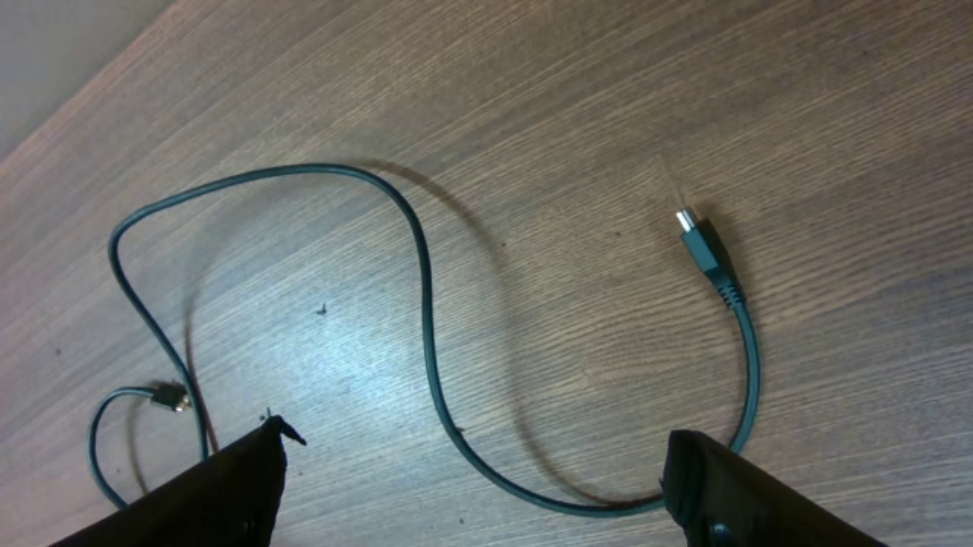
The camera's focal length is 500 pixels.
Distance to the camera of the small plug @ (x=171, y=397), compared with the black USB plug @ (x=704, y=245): farther.
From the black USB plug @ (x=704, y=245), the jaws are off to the left as seen in the photo.
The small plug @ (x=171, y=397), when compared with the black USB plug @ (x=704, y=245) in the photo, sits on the left.
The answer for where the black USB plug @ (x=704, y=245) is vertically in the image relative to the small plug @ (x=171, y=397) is up.
